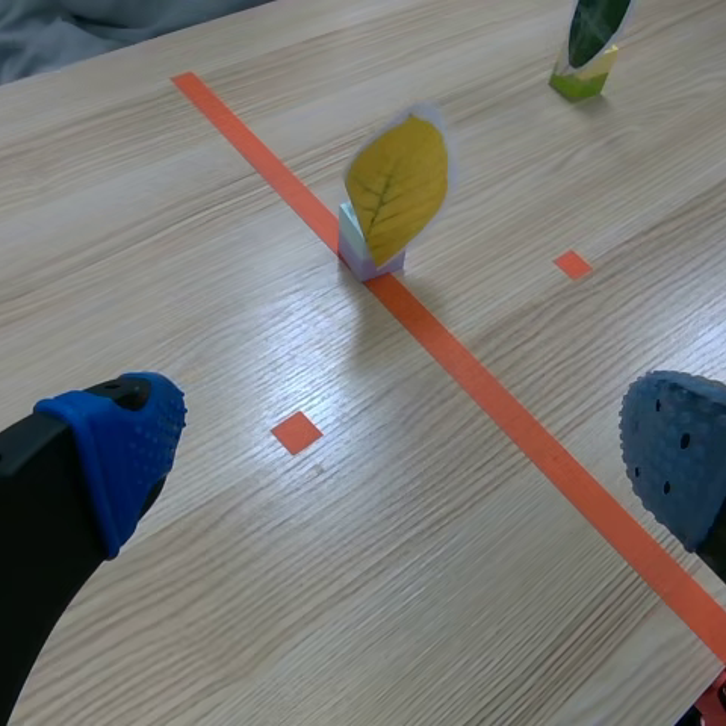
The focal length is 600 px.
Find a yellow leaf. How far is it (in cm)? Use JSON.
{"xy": [397, 185], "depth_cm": 31.3}
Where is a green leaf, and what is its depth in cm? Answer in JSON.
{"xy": [593, 27], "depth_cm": 44.9}
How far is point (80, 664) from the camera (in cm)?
25.5
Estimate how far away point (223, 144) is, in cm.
43.3
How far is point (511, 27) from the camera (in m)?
0.535
